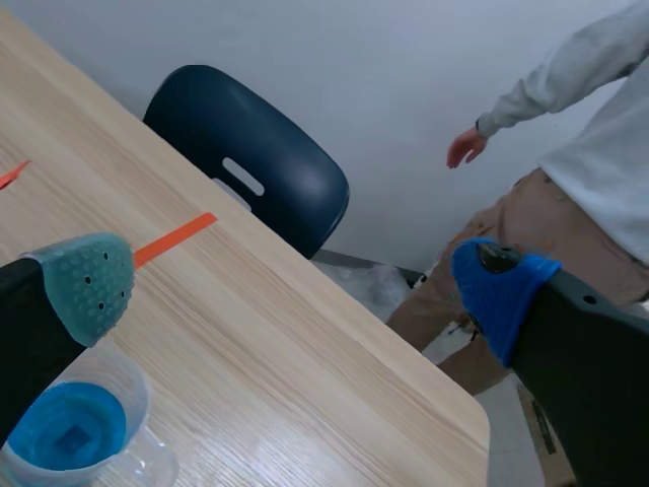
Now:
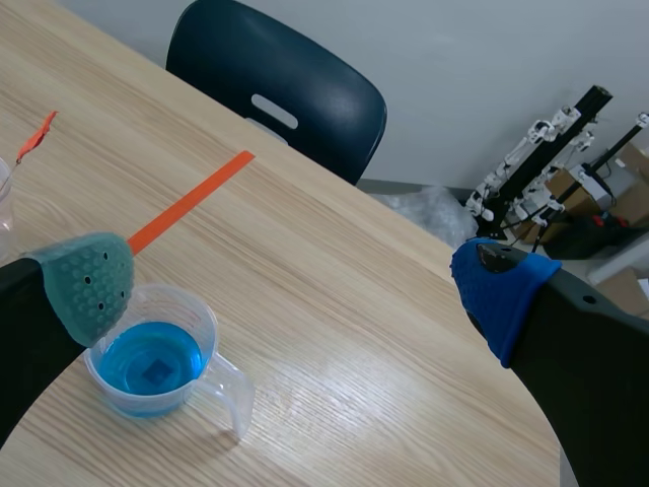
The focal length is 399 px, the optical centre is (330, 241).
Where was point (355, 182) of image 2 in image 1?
[311, 256]
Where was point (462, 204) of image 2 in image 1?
[410, 286]
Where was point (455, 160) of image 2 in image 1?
[408, 243]
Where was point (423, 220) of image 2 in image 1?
[371, 297]
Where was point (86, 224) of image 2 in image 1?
hidden
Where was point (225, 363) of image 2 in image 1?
[152, 438]
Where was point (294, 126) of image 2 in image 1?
[260, 193]
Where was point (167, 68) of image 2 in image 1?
[145, 120]
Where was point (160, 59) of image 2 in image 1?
[139, 111]
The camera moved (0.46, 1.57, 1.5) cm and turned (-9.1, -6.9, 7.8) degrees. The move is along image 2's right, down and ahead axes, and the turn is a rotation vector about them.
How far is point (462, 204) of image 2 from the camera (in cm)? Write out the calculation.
In image 1: (410, 286)
Lens distortion: small
Corrected for the turn = (410, 286) rotated by (9.1, 6.9, -7.8) degrees = (462, 208)
Disparity in y = 208 - 204 = 4 px, too small to triangulate
Depth by eye ≈ 185.5 cm
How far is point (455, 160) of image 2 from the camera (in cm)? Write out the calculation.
In image 1: (408, 243)
Lens distortion: small
Corrected for the turn = (408, 243) rotated by (9.1, 6.9, -7.8) degrees = (456, 164)
Disparity in y = 164 - 160 = 4 px, too small to triangulate
Depth by eye ≈ 165.8 cm
